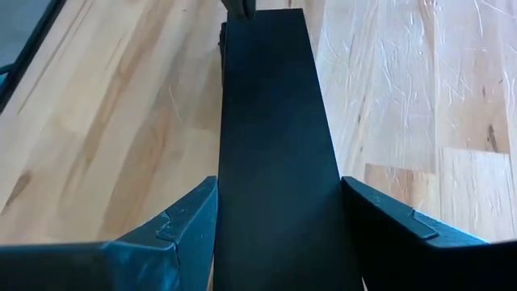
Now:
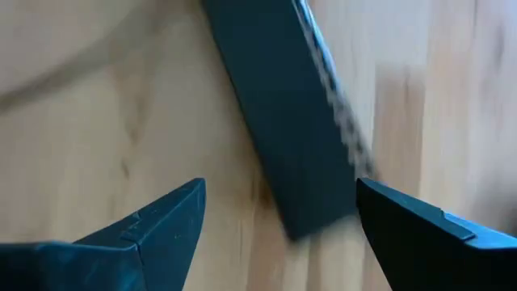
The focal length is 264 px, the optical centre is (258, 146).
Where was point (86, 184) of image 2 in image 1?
out of view
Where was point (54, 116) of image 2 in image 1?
out of view
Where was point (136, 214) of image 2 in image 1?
on the gripper
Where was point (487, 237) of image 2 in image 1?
on the gripper
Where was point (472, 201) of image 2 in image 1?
out of view
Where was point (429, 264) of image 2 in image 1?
on the gripper
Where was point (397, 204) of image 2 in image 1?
on the gripper
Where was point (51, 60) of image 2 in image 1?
out of view
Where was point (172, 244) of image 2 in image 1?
on the gripper
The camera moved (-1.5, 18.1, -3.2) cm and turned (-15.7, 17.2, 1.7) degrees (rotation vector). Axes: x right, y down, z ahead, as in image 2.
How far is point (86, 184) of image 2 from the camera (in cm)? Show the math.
Match in image 1: out of view, so can't triangulate
Depth ~ 17.8 cm
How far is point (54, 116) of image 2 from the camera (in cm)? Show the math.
Match in image 1: out of view, so can't triangulate
Depth ~ 17.8 cm
